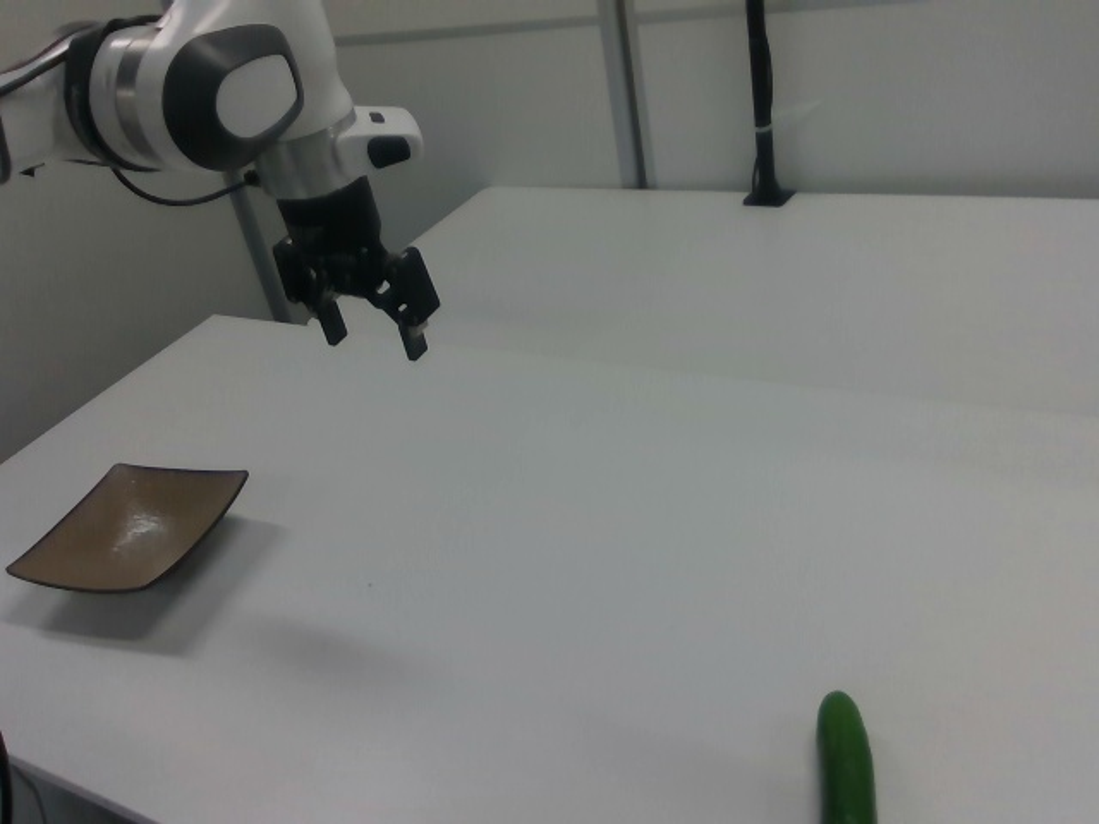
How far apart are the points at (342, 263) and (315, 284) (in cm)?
4.1
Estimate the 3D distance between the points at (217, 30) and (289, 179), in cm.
13.1
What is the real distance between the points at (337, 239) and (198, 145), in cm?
16.3
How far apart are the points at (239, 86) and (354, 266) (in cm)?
20.7
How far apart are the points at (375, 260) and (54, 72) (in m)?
0.264
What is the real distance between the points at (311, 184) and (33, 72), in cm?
19.8
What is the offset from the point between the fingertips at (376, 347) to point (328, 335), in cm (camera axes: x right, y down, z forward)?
-4.5, -1.1, 0.7
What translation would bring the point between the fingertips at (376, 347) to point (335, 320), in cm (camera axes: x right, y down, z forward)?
-3.9, -2.6, 1.1
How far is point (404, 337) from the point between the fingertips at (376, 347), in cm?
5.5
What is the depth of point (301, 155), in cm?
77.9
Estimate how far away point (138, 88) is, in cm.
67.5
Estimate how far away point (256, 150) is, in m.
0.715
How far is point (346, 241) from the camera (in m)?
0.833
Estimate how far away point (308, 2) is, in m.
0.740
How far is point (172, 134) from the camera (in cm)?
67.6
